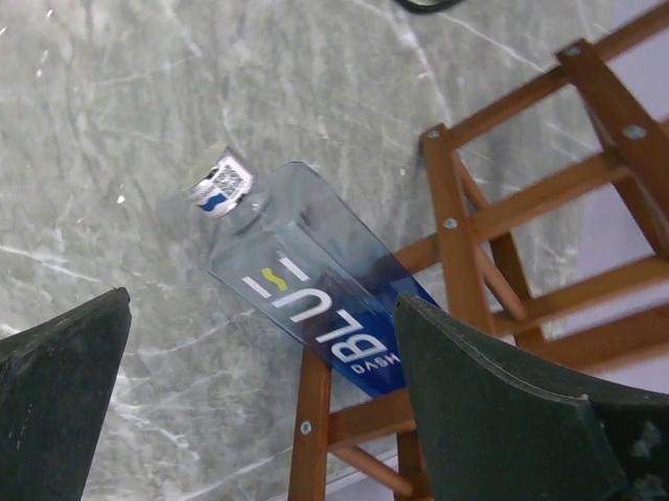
Does the cap at <223, 188> come in narrower than 6.7 cm?
Yes
The cap at <223, 188> needs to end up where the bottle at <299, 256> is; how far left/right, up/down and forward/back should it go by the camera's axes? (in cm) No need to be exact.
4 cm right, 3 cm down and 1 cm forward
